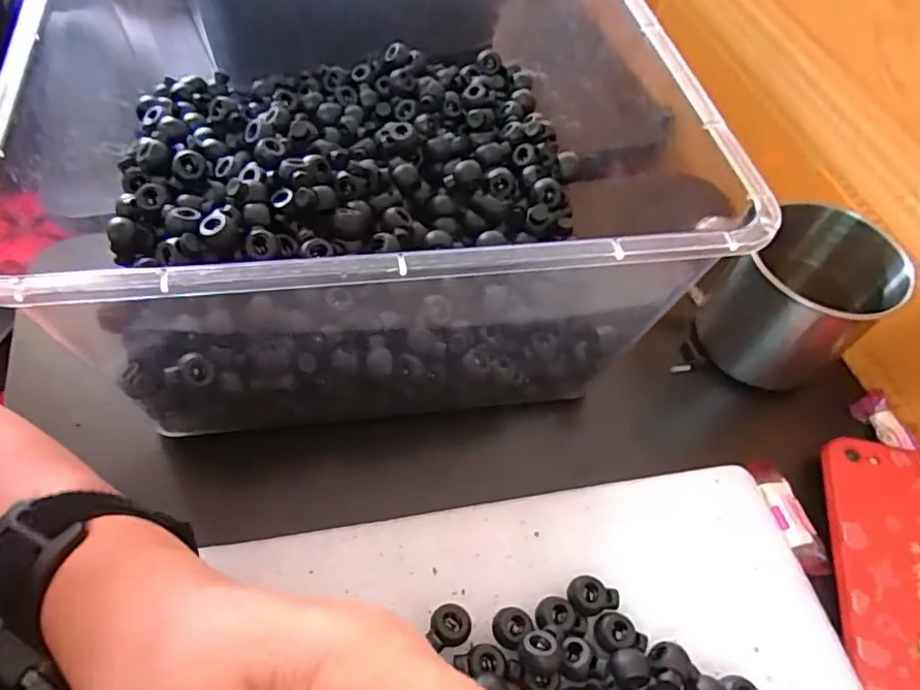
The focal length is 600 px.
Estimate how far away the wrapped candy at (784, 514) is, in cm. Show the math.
Opposite edges: (761, 463), (824, 576)
Actual size ≈ 6.8 cm
Size in pixels = √((824 - 761)² + (576 - 463)²) = 129 px
Depth = focal length · actual size / size in pixels = 600 · 6.8 / 129 = 31.6 cm
